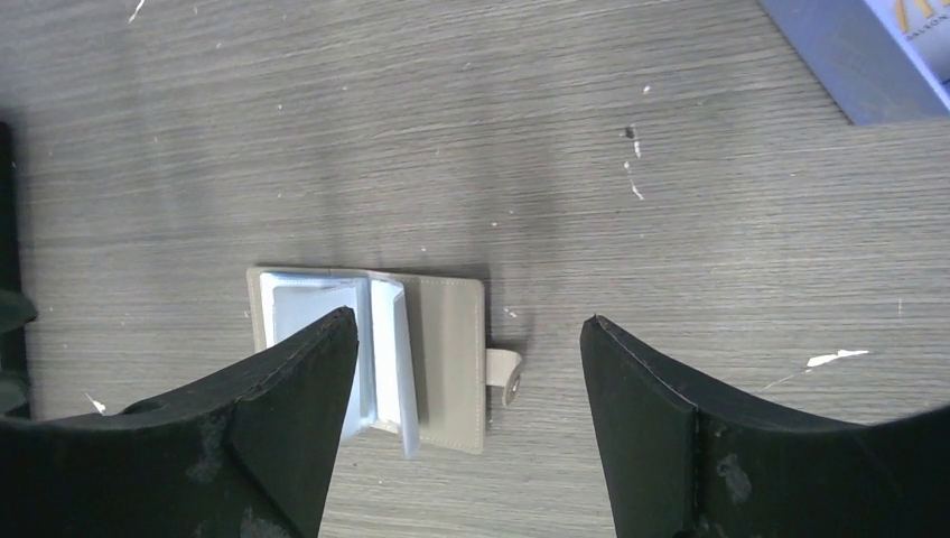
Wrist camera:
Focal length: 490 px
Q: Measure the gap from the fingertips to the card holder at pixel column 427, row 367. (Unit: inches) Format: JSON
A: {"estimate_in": 5.5}
